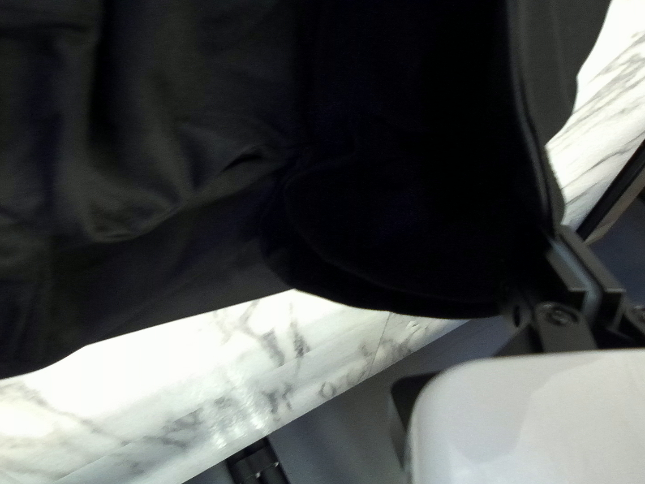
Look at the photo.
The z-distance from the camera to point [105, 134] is 14.8 centimetres.
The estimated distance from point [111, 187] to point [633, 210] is 92.4 centimetres.
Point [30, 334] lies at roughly 17.8 centimetres from the camera.
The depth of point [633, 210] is 82.9 centimetres.
